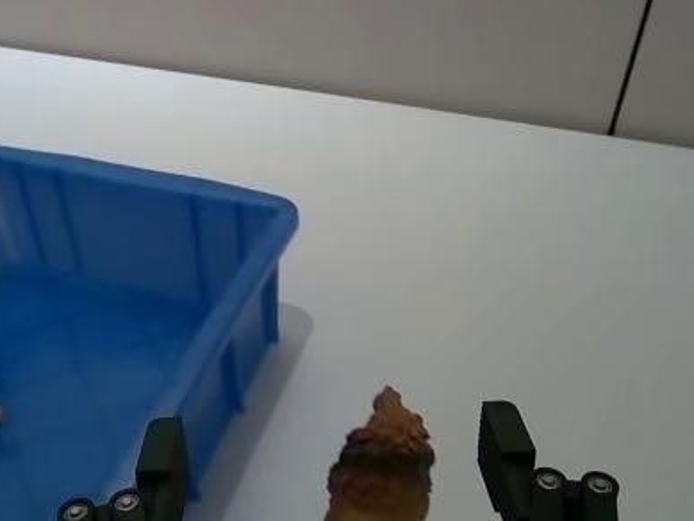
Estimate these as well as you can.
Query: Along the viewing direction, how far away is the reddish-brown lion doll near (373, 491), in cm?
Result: 22.0cm
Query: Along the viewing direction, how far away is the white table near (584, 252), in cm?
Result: 42.1cm
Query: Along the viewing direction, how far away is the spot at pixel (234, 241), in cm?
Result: 33.5cm
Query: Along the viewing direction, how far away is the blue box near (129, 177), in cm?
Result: 33.3cm
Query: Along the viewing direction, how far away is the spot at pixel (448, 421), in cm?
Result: 32.2cm
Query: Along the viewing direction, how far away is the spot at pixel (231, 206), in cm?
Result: 32.3cm
